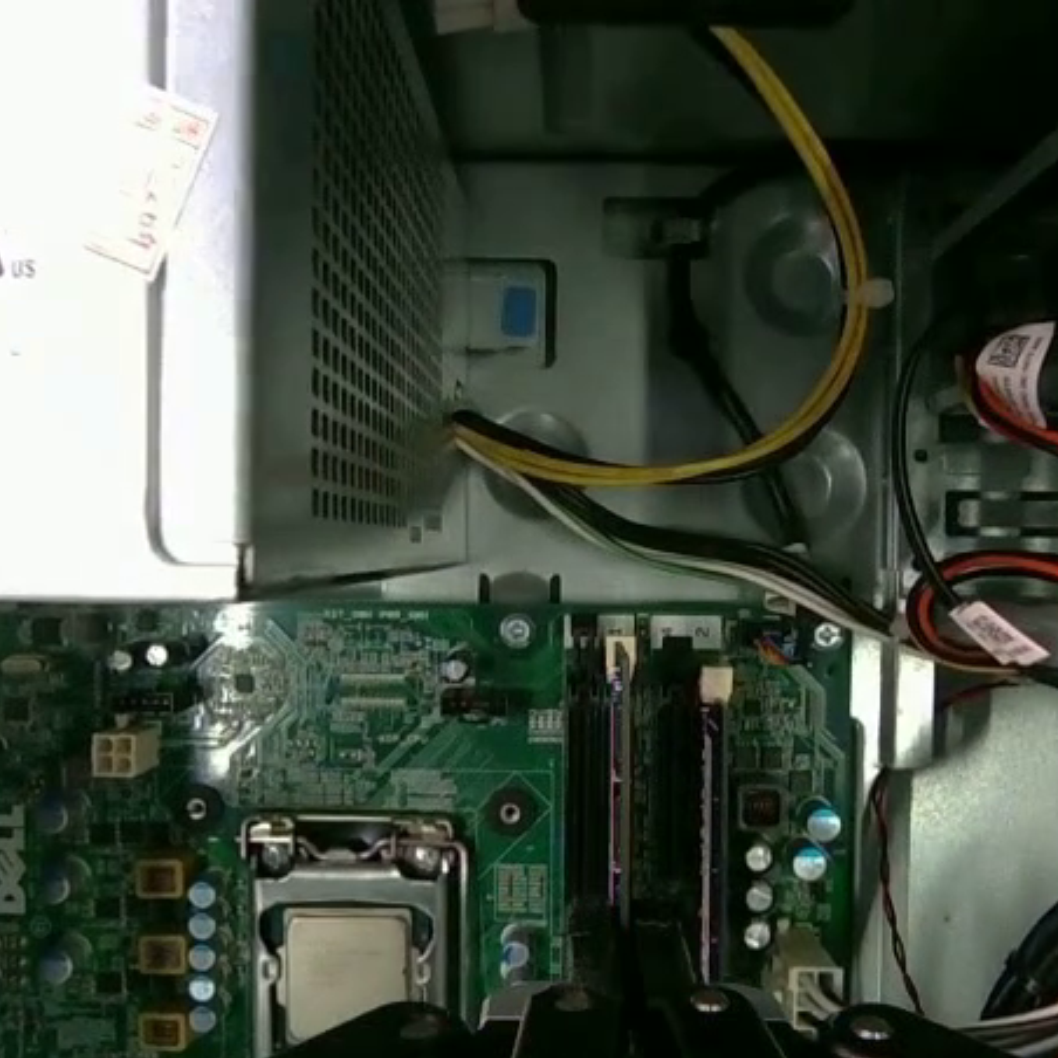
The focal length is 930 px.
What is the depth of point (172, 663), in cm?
21.9
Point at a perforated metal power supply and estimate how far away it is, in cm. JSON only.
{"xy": [10, 282], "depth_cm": 7.6}
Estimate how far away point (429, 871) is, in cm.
21.7
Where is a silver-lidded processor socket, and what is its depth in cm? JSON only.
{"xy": [345, 939], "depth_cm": 21.5}
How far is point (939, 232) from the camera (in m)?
0.218
